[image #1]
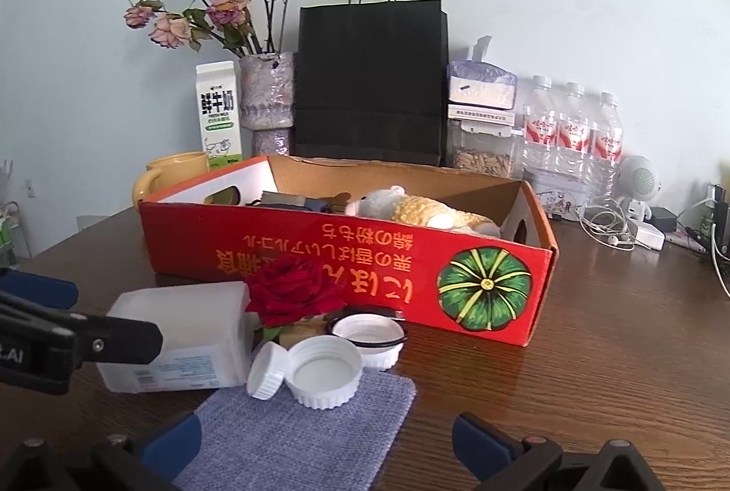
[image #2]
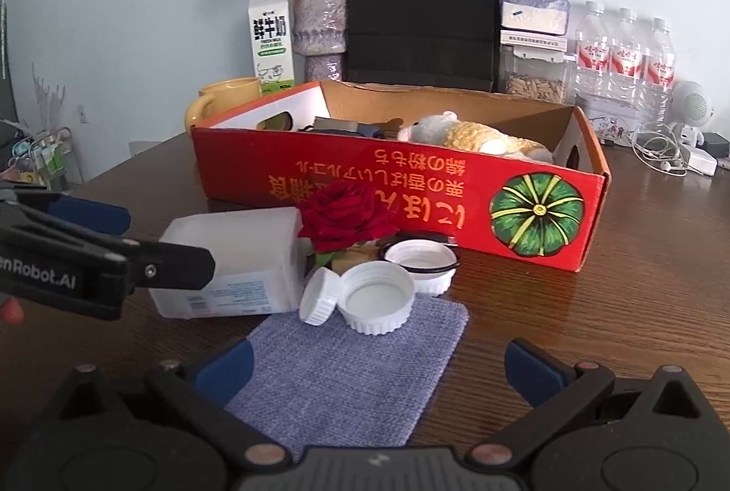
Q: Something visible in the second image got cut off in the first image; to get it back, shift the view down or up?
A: down
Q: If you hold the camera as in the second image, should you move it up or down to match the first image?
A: up
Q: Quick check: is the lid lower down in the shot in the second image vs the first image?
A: no
